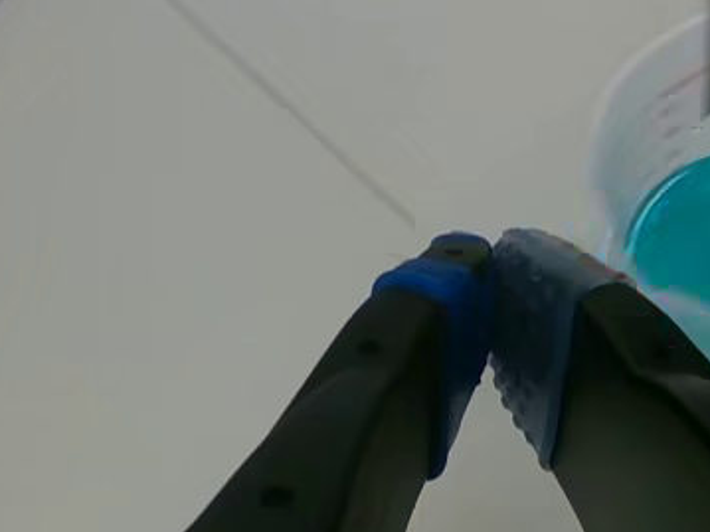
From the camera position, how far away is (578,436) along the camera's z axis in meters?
0.104

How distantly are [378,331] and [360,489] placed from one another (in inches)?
1.06

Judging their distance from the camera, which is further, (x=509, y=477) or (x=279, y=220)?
(x=279, y=220)

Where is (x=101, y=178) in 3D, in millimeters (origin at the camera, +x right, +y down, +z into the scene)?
(-116, -40, 368)

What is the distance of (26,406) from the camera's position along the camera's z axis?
1.077 feet

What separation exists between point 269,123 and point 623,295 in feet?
0.871

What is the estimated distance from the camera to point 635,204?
0.240 m

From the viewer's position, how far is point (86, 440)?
312 mm

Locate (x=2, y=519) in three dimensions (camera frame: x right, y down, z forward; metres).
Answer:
(-0.133, 0.096, 0.309)

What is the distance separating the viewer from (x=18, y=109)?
0.408 meters

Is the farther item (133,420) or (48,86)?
(48,86)

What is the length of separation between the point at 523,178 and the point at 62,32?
27.1 cm

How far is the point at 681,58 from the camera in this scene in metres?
0.210

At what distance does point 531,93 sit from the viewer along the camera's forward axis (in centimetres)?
30.5

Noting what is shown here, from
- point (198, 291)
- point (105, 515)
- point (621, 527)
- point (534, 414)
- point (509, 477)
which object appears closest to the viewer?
point (621, 527)

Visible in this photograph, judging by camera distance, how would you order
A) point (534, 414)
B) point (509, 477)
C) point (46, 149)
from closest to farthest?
point (534, 414), point (509, 477), point (46, 149)

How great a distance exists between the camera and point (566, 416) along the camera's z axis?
10.7 cm

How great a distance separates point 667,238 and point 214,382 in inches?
6.81

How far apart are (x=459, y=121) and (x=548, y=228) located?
62 mm

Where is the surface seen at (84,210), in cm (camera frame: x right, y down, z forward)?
(-12.2, -2.5, 36.3)

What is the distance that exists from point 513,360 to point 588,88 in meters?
0.206

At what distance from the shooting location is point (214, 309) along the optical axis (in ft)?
1.037

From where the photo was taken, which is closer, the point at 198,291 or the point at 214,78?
the point at 198,291
